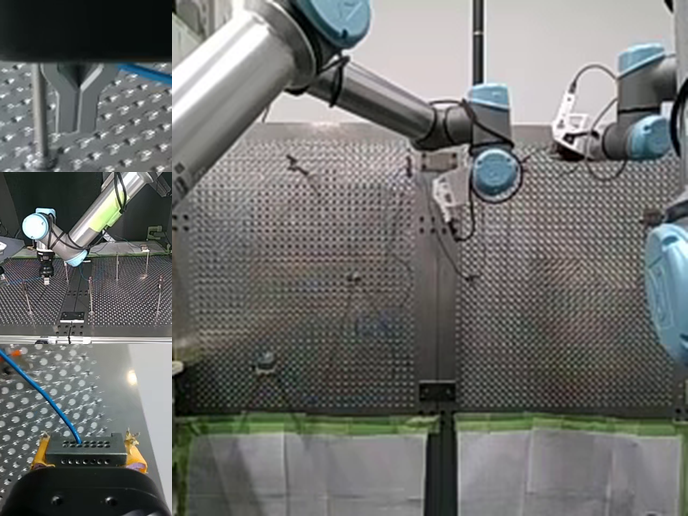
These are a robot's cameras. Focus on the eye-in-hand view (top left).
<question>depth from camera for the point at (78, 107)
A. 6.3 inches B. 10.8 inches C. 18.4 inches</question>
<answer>A</answer>
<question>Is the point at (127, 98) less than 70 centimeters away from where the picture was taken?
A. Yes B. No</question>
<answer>A</answer>
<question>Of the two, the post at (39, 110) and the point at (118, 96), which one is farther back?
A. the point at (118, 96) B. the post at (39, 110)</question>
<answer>A</answer>
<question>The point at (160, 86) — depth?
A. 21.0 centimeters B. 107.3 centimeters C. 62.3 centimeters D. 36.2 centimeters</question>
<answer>D</answer>
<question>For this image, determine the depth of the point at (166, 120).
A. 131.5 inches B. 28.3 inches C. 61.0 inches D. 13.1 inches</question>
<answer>D</answer>
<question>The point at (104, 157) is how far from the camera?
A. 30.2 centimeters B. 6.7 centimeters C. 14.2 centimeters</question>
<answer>A</answer>
